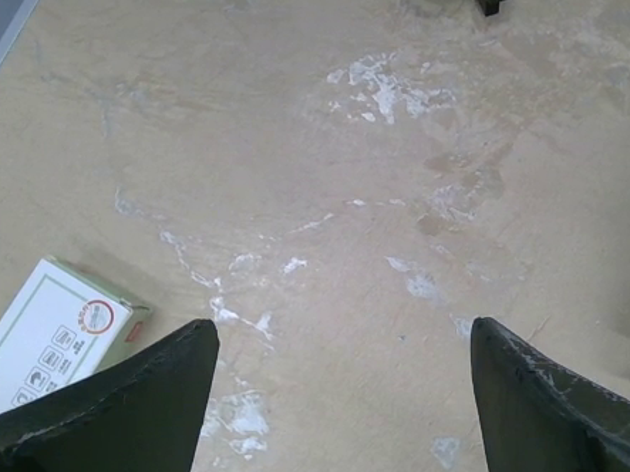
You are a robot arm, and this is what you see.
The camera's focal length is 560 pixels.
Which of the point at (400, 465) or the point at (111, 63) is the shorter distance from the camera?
The point at (400, 465), by the look of it.
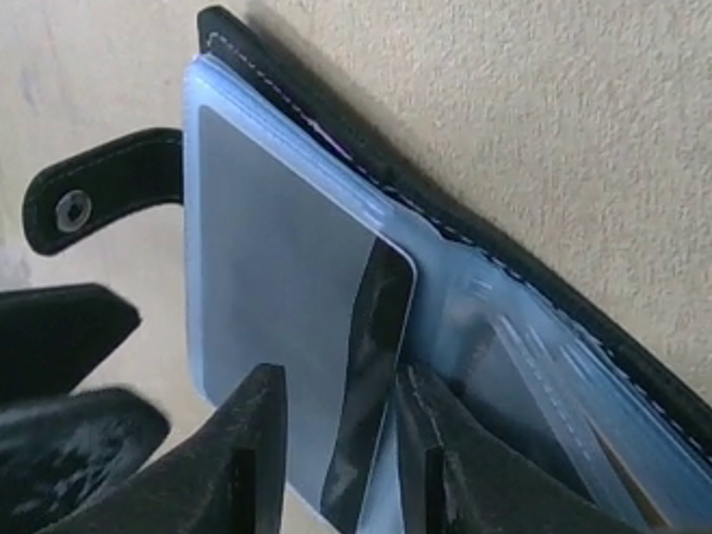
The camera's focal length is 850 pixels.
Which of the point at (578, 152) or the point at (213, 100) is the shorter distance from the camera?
The point at (578, 152), by the look of it.
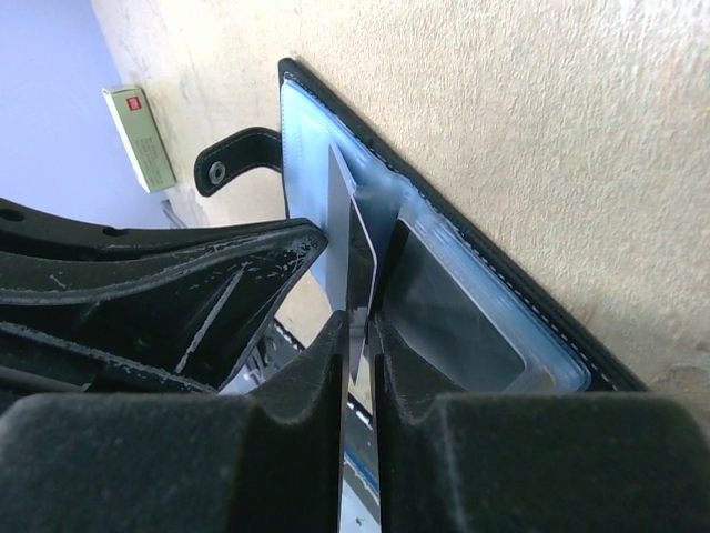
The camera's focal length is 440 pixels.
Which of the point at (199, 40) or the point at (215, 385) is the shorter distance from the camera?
The point at (215, 385), by the look of it.
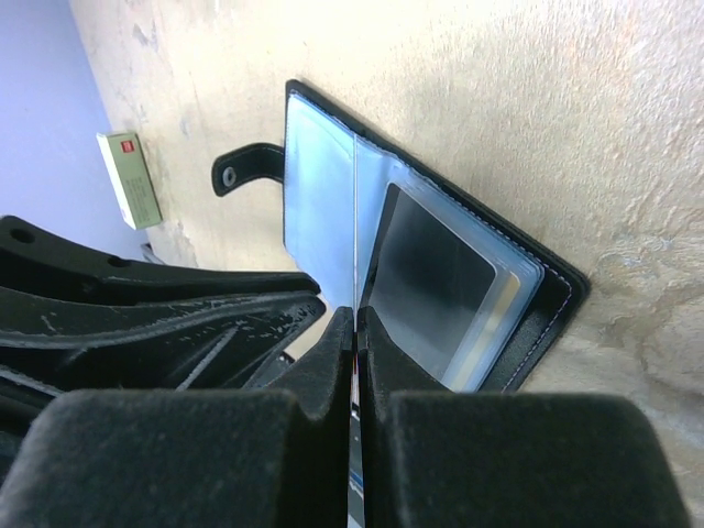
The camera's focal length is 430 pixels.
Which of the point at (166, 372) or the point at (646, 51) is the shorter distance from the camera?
The point at (646, 51), by the look of it.
